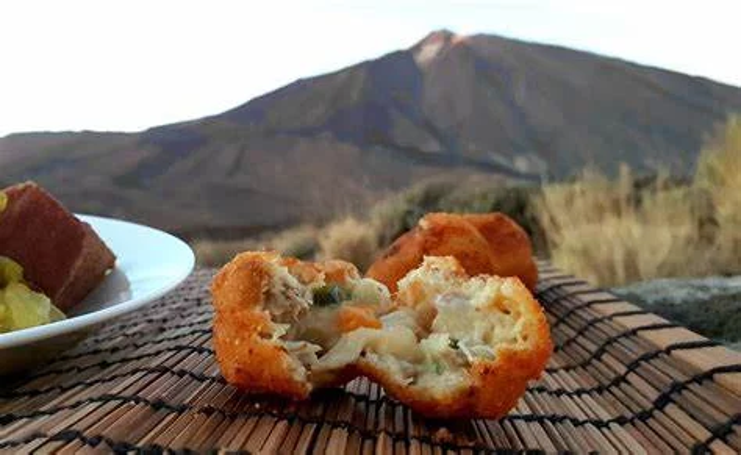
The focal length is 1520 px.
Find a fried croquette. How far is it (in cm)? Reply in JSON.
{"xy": [380, 332], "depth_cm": 36.1}
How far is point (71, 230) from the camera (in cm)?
47.0
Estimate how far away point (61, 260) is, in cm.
46.6
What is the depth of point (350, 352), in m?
0.358
